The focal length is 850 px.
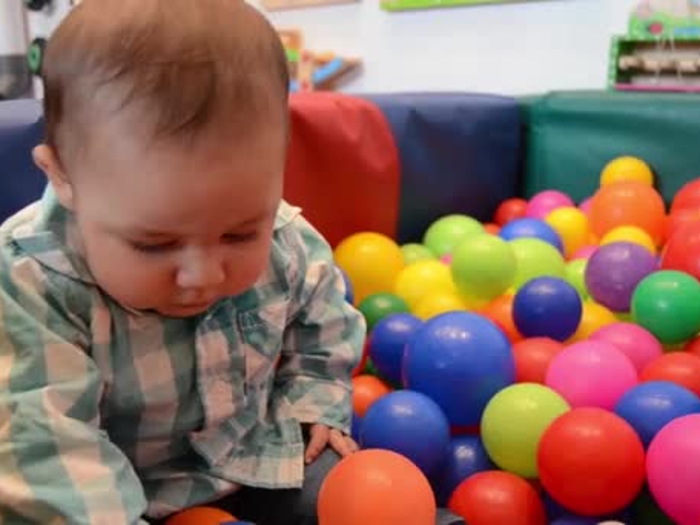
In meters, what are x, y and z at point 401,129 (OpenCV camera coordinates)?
(0.09, -0.24, 1.56)

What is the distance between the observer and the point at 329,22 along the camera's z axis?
2436mm

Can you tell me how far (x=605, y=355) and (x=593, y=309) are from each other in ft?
0.83

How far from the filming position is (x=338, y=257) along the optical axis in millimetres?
1430

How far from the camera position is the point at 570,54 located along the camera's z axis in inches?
77.1

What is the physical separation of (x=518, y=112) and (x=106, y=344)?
131cm

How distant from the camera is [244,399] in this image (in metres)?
0.82

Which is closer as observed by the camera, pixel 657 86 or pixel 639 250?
pixel 639 250

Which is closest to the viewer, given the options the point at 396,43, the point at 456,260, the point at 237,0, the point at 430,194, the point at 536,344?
the point at 237,0

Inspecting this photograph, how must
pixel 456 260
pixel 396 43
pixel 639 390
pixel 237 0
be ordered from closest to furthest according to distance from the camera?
pixel 237 0, pixel 639 390, pixel 456 260, pixel 396 43

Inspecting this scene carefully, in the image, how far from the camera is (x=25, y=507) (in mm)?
636

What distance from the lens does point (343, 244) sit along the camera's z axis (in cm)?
144

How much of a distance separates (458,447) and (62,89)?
2.01ft

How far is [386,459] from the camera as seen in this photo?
2.44ft

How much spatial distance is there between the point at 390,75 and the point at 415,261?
3.18ft

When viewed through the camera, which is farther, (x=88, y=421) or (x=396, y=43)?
(x=396, y=43)

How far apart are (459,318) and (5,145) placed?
571mm

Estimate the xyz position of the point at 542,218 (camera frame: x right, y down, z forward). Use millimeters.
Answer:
(372, -85, 1661)

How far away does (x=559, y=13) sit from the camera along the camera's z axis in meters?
1.96

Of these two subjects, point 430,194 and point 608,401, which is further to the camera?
point 430,194

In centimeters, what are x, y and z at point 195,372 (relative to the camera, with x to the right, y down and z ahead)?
(-14, 10, 78)

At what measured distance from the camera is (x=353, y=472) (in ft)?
2.41

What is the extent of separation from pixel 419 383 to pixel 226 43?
56cm
